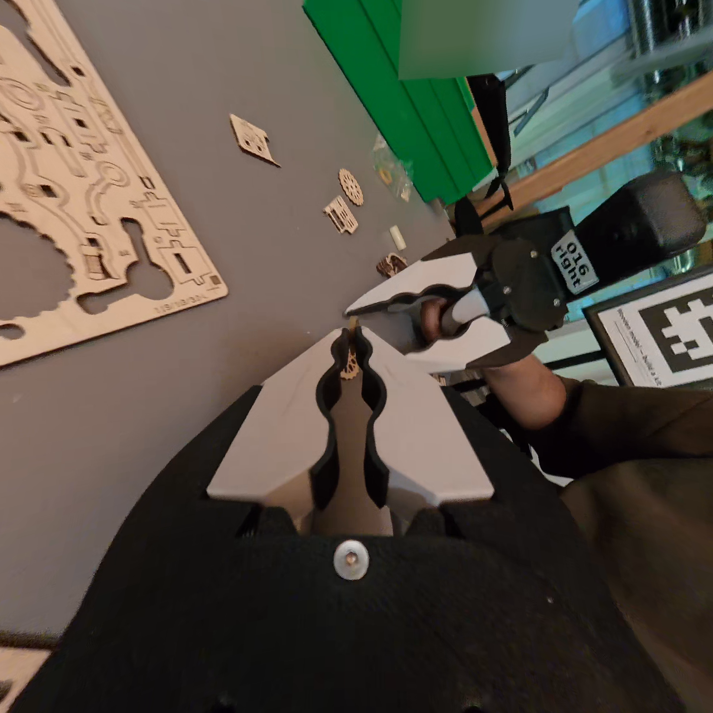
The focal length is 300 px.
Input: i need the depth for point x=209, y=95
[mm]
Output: 171 mm.
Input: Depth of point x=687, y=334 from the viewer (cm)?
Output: 62.7 cm.
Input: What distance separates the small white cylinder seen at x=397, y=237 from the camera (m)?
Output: 0.320 m.
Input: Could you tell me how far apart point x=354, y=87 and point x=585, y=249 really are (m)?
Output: 0.340 m.
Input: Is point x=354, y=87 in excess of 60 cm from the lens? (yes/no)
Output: No.
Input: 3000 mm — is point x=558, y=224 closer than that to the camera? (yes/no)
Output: Yes.
